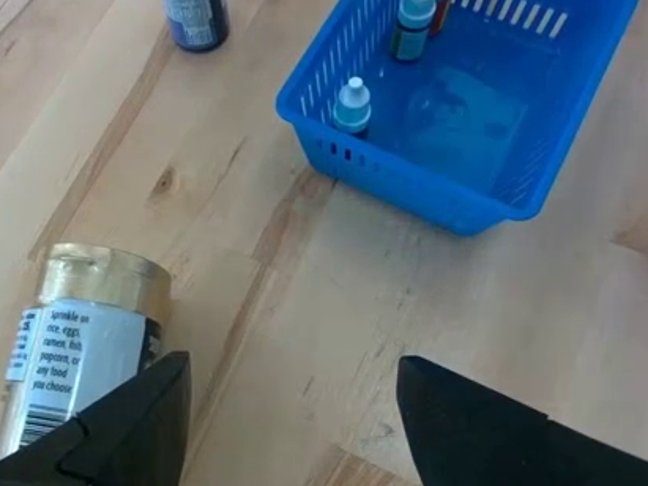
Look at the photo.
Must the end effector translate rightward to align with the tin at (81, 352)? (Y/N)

N

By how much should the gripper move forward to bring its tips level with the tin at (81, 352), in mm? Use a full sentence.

Depth-wise, along the approach, the tin at (81, 352) lies in front of the fingers by 73mm.

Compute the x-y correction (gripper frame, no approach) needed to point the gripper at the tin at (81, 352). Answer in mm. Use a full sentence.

The in-plane displacement from the gripper axis to the tin at (81, 352) amounts to 73mm left and 33mm down.

